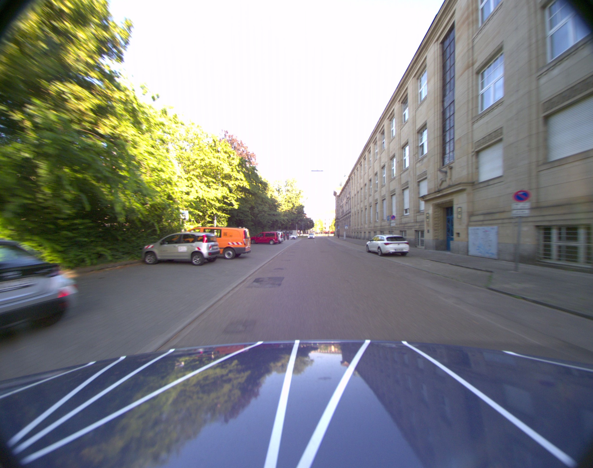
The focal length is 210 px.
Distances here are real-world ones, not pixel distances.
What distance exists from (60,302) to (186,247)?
21.9ft

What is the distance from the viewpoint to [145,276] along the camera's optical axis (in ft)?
26.1

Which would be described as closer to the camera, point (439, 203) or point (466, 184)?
point (466, 184)

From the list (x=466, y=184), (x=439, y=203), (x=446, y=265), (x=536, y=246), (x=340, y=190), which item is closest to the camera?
(x=536, y=246)

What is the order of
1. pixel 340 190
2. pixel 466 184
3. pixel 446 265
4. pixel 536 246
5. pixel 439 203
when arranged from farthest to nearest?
pixel 340 190 > pixel 439 203 > pixel 466 184 > pixel 446 265 > pixel 536 246

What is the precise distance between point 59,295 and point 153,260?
732 centimetres

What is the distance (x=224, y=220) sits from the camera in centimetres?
2268

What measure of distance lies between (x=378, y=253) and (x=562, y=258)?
7914mm

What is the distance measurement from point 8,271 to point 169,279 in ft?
14.5

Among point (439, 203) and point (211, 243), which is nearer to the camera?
point (211, 243)

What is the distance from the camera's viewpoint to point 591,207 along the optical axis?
21.1 ft

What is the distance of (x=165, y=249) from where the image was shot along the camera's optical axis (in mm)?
9753

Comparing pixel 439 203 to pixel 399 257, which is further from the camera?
pixel 439 203

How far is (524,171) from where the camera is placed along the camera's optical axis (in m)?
8.47

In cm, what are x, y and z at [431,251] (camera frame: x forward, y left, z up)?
(1511, -968, -109)

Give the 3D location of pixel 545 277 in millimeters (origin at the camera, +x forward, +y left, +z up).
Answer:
(6722, -7987, -1324)

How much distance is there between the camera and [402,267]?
10.3m

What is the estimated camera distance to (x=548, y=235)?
8.01 meters

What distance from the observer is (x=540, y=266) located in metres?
7.85

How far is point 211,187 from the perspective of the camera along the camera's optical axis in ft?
66.4

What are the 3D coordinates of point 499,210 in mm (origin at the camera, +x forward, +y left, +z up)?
(9807, -9521, 1215)

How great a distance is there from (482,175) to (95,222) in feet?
62.0

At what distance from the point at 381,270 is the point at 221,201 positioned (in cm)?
1628
